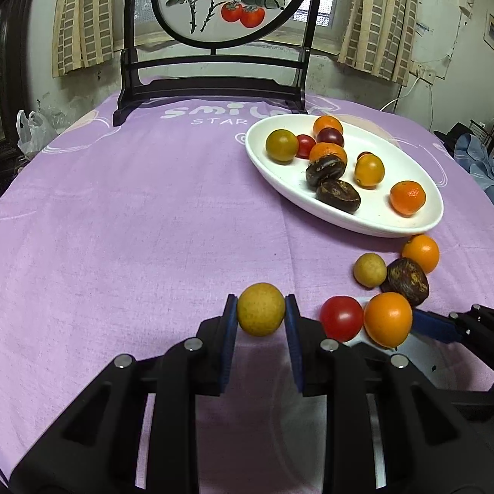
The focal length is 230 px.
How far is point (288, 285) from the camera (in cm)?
16.4
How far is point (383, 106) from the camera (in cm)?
91.2
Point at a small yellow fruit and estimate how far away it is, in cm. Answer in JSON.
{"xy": [261, 310], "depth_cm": 10.6}
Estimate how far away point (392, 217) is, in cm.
22.3
